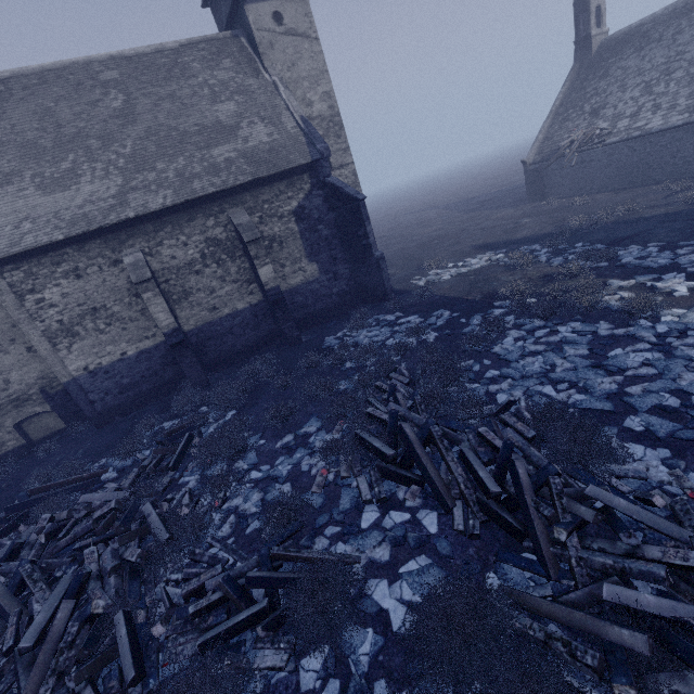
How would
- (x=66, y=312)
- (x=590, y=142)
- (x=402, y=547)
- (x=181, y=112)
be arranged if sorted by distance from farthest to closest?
1. (x=590, y=142)
2. (x=181, y=112)
3. (x=66, y=312)
4. (x=402, y=547)

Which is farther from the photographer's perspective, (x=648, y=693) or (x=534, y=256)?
(x=534, y=256)

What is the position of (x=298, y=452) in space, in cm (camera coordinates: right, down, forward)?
(-117, 256, 839)

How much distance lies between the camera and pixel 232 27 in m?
16.5

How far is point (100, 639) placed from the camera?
537 cm

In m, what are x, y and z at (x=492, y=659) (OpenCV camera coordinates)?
(1.57, 3.37, 3.73)

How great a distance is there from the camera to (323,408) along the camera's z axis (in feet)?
30.9

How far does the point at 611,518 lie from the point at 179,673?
5.96 m

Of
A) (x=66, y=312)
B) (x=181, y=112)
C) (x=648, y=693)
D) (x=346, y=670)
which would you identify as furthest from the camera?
(x=181, y=112)

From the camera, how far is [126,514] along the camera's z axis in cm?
763

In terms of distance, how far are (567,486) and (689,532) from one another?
1.36 m

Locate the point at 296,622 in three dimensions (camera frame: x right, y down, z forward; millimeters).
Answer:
(-674, 3691, 4641)

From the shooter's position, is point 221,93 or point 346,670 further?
point 221,93

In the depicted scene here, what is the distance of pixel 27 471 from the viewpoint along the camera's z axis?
41.7ft

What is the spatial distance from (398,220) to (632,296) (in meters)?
40.0

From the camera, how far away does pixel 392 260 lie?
988 inches

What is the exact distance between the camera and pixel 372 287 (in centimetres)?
1697

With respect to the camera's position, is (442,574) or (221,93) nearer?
(442,574)

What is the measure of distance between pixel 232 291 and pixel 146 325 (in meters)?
3.64

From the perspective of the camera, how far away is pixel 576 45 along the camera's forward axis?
25688 mm

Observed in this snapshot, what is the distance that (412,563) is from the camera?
5129 millimetres

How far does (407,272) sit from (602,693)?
19.0 m

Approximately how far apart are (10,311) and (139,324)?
391cm
